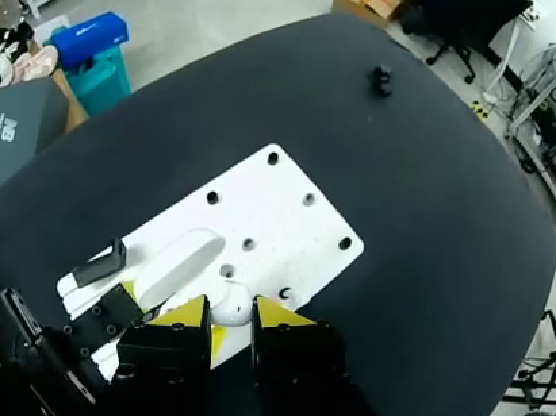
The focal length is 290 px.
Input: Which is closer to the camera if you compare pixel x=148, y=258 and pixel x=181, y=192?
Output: pixel x=148, y=258
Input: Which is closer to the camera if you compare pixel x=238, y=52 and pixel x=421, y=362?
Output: pixel x=421, y=362
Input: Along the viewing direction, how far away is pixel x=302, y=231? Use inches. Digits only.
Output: 11.6
